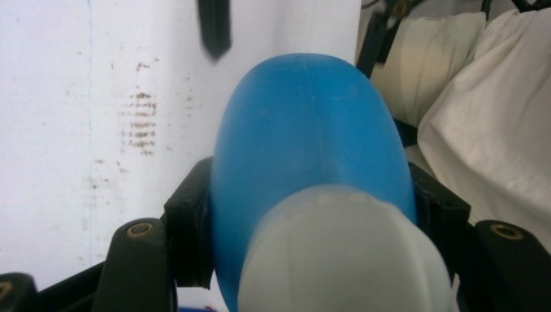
1. Can you tell how far the pale cap @ (338, 259) is from the camera?
Options: 5.2 centimeters | 10.6 centimeters | 2.5 centimeters
5.2 centimeters
2. What's the depth of pixel (472, 81) in this frame?
Options: 73.9 centimeters | 39.2 centimeters
39.2 centimeters
3. Report the point-to-point distance between the pale cap @ (338, 259) and pixel (174, 91).
Options: 52.8 centimeters | 31.6 centimeters
31.6 centimeters
4. is the camera less than 70 centimeters away from pixel (37, 224)
Options: Yes | No
Yes
